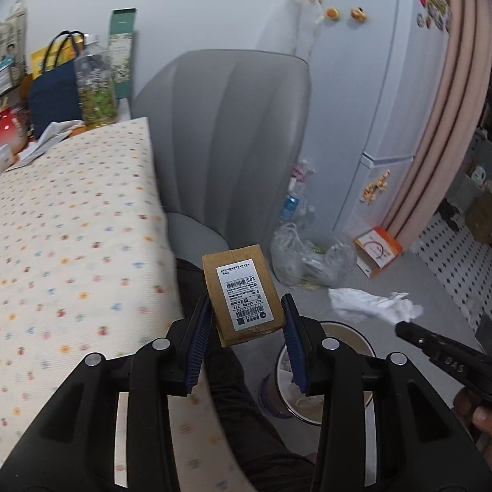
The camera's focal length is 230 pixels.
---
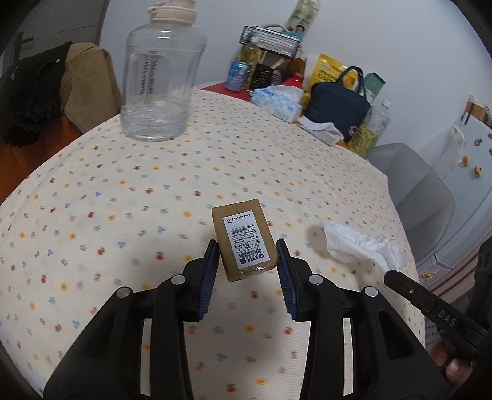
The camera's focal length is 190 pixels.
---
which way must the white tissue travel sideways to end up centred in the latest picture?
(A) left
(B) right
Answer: (A)
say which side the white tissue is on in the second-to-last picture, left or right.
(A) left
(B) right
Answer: (B)
